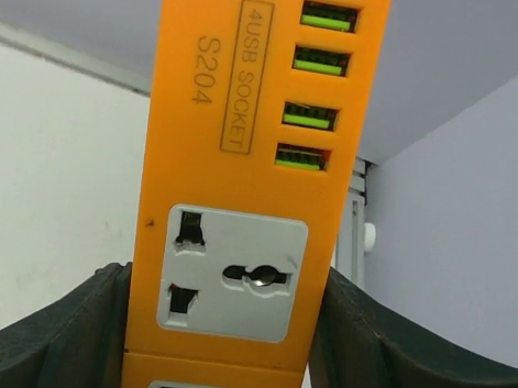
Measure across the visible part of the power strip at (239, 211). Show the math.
True size: about 4.5 cm
Opposite edges: (139, 199), (339, 223)
Size in the image = sqrt((339 - 139)^2 + (223 - 199)^2) = 201 px
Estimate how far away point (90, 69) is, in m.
0.542
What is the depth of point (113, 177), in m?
0.503
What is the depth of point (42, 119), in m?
0.494
